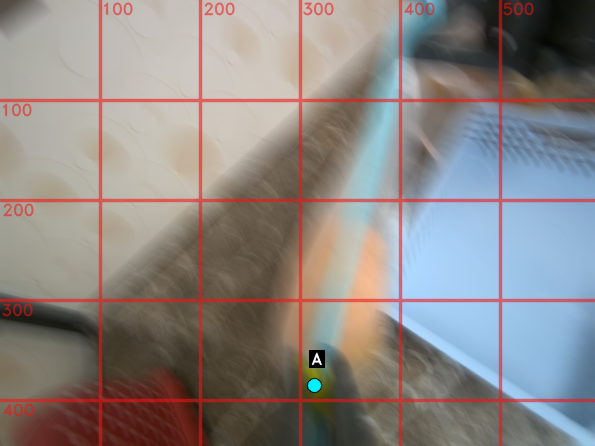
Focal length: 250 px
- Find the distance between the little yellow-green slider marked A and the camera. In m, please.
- 0.080 meters
